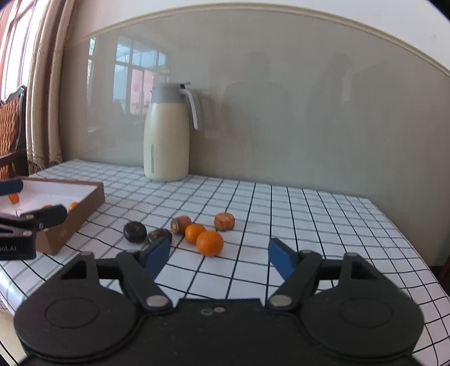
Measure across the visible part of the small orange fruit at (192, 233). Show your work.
Physical span ≈ 3.1 cm
Edge pixels: (187, 239), (200, 224)
Span in the image = sqrt((200 - 187)^2 + (239 - 224)^2) = 20 px
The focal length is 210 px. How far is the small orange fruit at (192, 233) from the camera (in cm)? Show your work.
Depth = focal length * physical span / span in the image = 210 * 3.1 / 20 = 32.5 cm
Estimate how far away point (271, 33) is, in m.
0.47
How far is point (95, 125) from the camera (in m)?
0.69
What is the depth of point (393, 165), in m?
0.50
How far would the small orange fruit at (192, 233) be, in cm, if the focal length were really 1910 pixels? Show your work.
Depth = focal length * physical span / span in the image = 1910 * 3.1 / 20 = 296.1 cm
